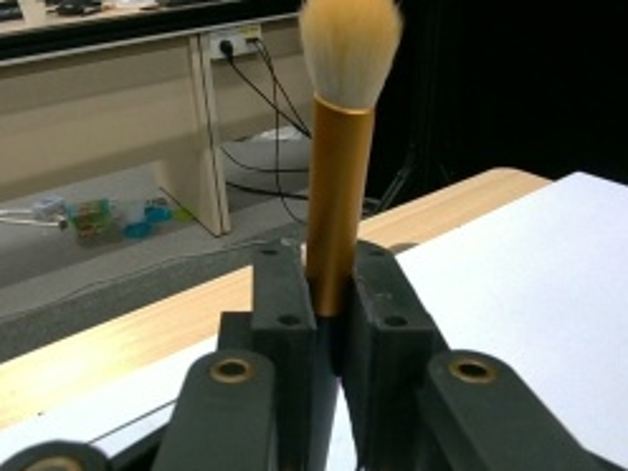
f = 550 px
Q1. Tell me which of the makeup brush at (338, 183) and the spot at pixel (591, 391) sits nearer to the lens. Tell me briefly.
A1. Looks like the makeup brush at (338, 183).

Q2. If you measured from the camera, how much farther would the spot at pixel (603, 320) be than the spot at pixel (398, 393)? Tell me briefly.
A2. Something like 33.6 cm.

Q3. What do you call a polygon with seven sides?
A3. A heptagon

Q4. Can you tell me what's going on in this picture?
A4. A dark gripper is holding a makeup brush upright above a wooden table with a white sheet on it, with a desk and some cables in the background.

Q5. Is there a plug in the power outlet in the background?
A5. Yes, a black one

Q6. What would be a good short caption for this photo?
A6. Gripper holding a makeup brush

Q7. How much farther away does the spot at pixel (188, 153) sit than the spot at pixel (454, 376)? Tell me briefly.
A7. 156.0 cm, approximately.

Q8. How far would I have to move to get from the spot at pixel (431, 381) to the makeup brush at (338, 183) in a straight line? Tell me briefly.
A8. approx 3.5 cm

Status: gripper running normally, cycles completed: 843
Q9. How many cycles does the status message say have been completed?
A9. 843 cycles

